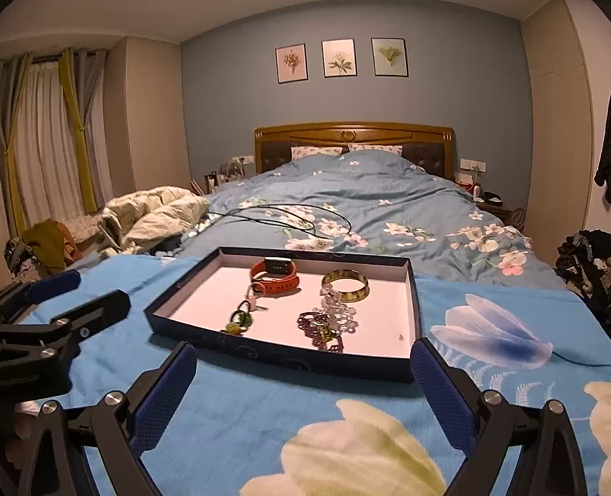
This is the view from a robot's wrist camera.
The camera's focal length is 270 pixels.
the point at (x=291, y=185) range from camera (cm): 119.9
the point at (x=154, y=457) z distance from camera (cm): 12.8
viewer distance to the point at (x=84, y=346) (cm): 23.4
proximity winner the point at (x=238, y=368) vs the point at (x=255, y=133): point at (x=238, y=368)
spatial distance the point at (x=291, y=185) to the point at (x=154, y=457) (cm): 116.2
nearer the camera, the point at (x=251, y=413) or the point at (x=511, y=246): point at (x=251, y=413)
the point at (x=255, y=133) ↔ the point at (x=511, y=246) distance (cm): 238.7
